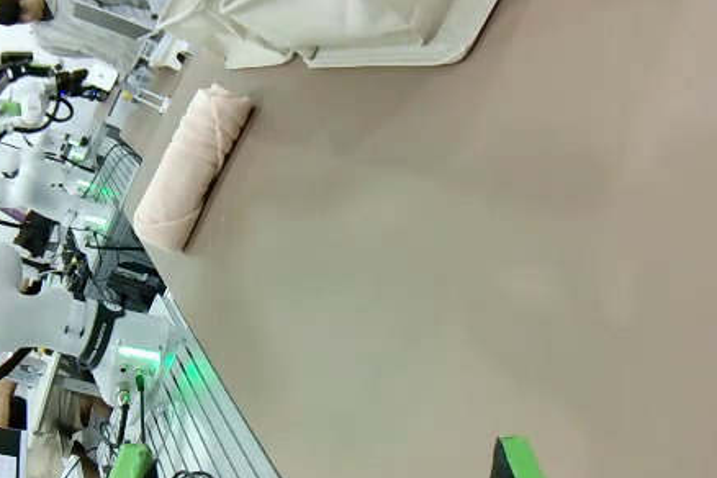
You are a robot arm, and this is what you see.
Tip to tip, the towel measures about 21.3 centimeters.
